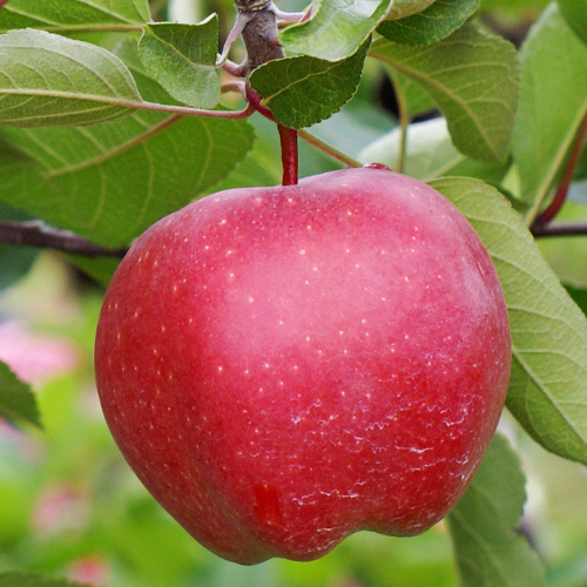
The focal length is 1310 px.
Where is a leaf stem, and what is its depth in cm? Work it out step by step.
Position in the image: (328, 148)
Edge pixels: (297, 132), (359, 166)
Size in pixels = √((359 - 297)² + (166 - 132)²) = 71 px
Physical size ≈ 1.5 cm
Distance = focal length · physical size / size in pixels = 1310 · 1.5 / 71 = 27.7 cm
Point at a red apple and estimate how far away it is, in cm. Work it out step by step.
Position in the image: (307, 363)
Edge pixels: (109, 423), (500, 299)
Size in pixels = √((500 - 109)² + (423 - 299)²) = 410 px
Physical size ≈ 7.4 cm
Distance = focal length · physical size / size in pixels = 1310 · 7.4 / 410 = 23.6 cm
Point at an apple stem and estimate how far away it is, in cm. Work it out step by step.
Position in the image: (289, 154)
Edge pixels: (287, 127), (291, 184)
Size in pixels = √((291 - 287)² + (184 - 127)²) = 57 px
Physical size ≈ 1.1 cm
Distance = focal length · physical size / size in pixels = 1310 · 1.1 / 57 = 25.3 cm
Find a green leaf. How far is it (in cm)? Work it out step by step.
Position in the image: (465, 86)
Edge pixels: (386, 39), (510, 135)
Size in pixels = √((510 - 386)² + (135 - 39)²) = 157 px
Physical size ≈ 3.5 cm
Distance = focal length · physical size / size in pixels = 1310 · 3.5 / 157 = 29.2 cm
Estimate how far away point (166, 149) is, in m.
0.311
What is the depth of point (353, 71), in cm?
23.0
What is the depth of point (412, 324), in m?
0.232
